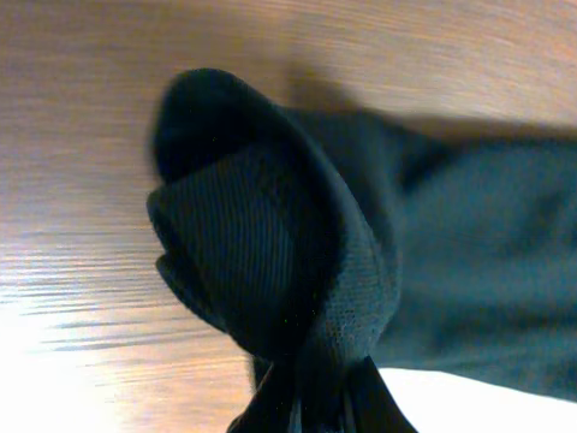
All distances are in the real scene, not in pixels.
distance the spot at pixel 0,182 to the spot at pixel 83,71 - 50 mm
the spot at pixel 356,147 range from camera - 161 mm
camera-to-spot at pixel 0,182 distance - 147 mm
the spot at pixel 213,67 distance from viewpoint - 147 mm
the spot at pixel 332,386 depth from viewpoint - 75 mm
